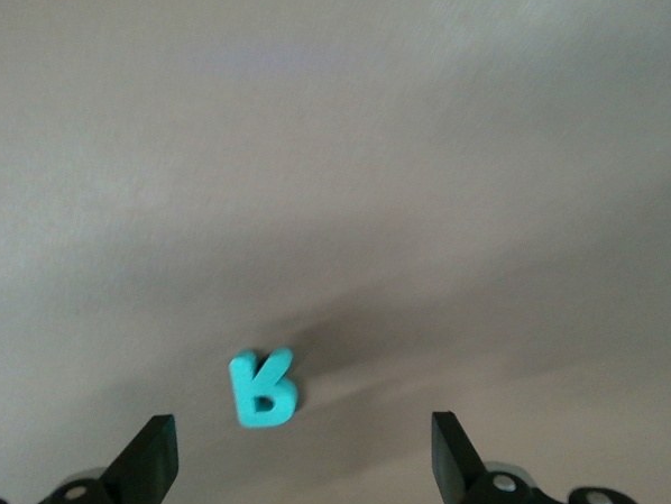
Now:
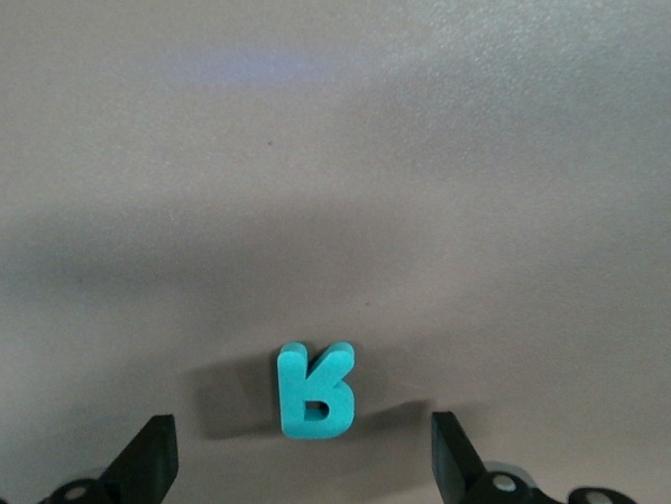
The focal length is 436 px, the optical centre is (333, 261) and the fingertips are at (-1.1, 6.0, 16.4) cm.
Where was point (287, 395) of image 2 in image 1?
[239, 393]
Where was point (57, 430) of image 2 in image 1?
[64, 431]
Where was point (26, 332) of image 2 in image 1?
[36, 357]
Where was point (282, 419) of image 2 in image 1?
[238, 413]
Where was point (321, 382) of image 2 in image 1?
[264, 381]
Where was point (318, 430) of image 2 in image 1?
[267, 419]
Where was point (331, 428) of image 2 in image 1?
[277, 417]
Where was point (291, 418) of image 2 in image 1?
[244, 411]
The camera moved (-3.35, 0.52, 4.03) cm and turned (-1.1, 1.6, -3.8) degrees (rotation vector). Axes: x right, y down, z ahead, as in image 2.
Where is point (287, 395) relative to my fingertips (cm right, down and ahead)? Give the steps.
Match in image 1: (239, 393)
Lens distortion: small
Corrected for the turn = (239, 393) rotated by (1.1, -1.6, 3.8) degrees = (218, 378)
Parallax in x = 218 − 287 = -69 px
Pixels from centre = 218 − 333 = -115 px
Depth = (focal length × move right − pixels from centre × move ahead) ÷ parallax = (436 × (-3.35) − (-115) × 4.03) ÷ (-69) = (-1460.6 − (-463.45)) ÷ (-69) = -997.15 ÷ (-69) = 14.5 cm
Right of the camera = (x − centre x) × depth ÷ focal length = (287 − 333) × 14.5 ÷ 436 = -1.5 cm
Down from the camera = (y − centre y) × depth ÷ focal length = (395 − 261) × 14.5 ÷ 436 = 4.5 cm
From the fingertips = (right, down, depth) − fingertips = (-1.5, 4.5, 14.5) − (-1.1, 6.0, 16.4) = (-0.4, -1.5, -1.9) cm
Between the fingers? maybe
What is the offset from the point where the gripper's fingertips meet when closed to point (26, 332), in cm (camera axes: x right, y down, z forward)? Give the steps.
Match in image 1: (36, 357)
Lens distortion: small, but there's too little parallax to triangulate reliably
Depth ≈ 15.3 cm
Right of the camera ≈ -10.9 cm
Down from the camera ≈ 2.6 cm
From the fingertips = (right, down, depth) − fingertips = (-10.9, 2.6, 15.3) − (-1.1, 6.0, 16.4) = (-9.8, -3.4, -1.1) cm
Between the fingers? no
